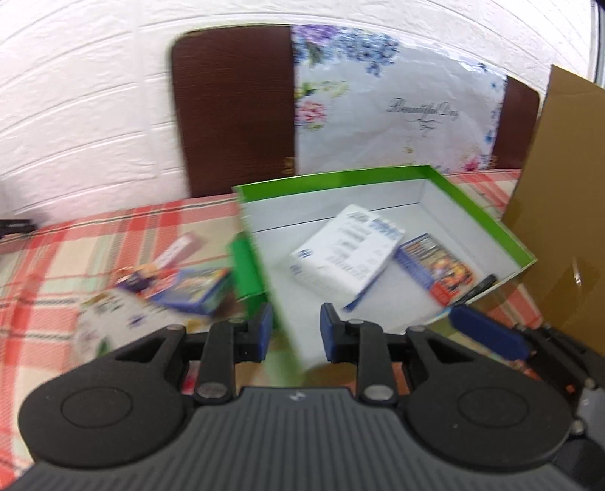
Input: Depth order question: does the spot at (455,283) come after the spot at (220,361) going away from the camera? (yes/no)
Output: yes
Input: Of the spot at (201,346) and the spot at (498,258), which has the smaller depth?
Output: spot at (201,346)
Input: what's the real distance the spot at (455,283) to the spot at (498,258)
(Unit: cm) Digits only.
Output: 7.6
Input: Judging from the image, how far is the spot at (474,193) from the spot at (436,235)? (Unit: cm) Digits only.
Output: 18.5
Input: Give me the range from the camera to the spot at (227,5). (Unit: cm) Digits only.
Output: 26.2
